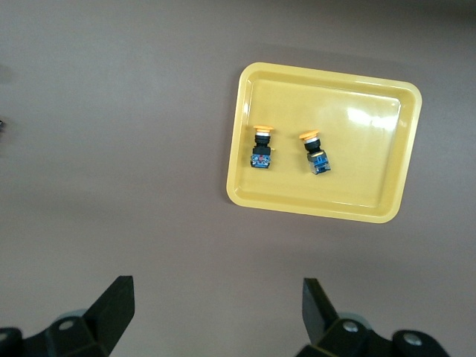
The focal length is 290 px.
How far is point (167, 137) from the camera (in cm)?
55.6
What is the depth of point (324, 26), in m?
0.523
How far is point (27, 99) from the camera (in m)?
0.547
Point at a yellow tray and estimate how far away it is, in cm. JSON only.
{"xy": [372, 171], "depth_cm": 56.2}
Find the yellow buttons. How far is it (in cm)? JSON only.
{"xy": [261, 148], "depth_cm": 53.1}
